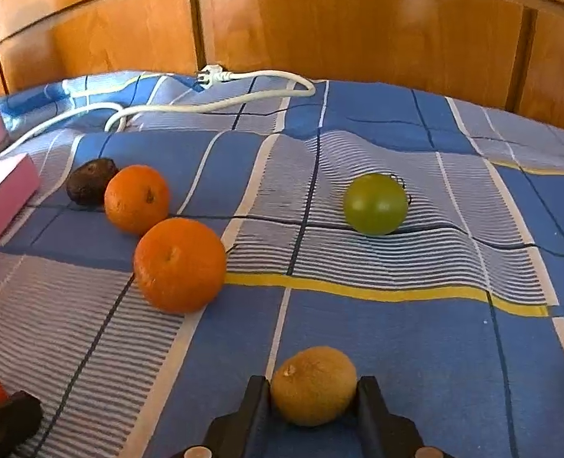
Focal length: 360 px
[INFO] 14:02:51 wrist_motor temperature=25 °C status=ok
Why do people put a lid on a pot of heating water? A lid keeps the heat in, so the water boils sooner.
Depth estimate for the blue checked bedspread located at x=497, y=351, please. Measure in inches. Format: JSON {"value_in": 4.8}
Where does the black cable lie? The cable is white; it's at the back.
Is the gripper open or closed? It's partly open, with a finger on either side of a round tan object.
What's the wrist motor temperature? 25 °C
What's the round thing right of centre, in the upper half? A round green fruit
